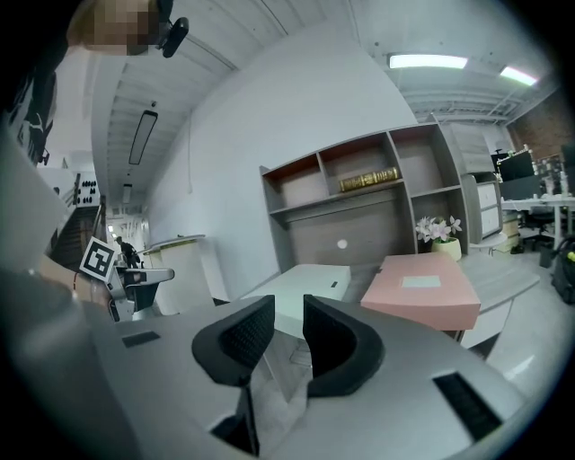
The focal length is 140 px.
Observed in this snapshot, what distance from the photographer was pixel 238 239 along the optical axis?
3.313 ft

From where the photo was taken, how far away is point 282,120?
74.1 centimetres

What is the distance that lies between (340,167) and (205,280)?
118.8 cm

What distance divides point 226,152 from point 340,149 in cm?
91.9

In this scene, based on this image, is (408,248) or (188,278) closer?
(408,248)

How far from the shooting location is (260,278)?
95.2cm

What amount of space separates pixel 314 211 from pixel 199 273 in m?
0.94

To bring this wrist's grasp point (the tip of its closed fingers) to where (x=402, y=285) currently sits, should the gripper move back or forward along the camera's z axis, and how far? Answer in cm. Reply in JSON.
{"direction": "forward", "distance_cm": 14.1}

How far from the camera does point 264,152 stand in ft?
2.71

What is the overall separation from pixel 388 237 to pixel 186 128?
8.224ft

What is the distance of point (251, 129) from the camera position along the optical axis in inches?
33.77

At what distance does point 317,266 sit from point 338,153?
52.6cm

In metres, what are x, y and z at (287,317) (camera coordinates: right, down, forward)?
(0.000, 0.196, 0.272)

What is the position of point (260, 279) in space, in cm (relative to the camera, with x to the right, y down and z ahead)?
(-20.6, 36.8, 95.6)

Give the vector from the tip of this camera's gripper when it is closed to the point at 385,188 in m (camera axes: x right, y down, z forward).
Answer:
(0.423, -0.231, 0.386)

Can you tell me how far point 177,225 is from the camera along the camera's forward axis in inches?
61.99

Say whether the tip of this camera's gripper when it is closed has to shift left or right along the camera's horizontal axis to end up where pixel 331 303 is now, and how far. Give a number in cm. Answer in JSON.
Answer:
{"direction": "right", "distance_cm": 3.9}

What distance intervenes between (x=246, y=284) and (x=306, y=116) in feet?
4.13

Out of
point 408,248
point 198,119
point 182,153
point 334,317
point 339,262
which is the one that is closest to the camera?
point 334,317

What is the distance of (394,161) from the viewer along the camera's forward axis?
426mm

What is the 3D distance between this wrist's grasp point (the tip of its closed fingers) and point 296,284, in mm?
344

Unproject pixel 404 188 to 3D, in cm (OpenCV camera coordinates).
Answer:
(44.2, -15.8, 40.9)

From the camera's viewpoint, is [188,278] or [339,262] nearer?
[339,262]

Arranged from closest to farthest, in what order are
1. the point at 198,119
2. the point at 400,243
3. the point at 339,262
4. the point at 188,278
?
the point at 400,243 < the point at 339,262 < the point at 188,278 < the point at 198,119

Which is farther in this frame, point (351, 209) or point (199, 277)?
point (199, 277)

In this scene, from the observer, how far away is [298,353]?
0.58 m

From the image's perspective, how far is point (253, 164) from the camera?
2.866ft
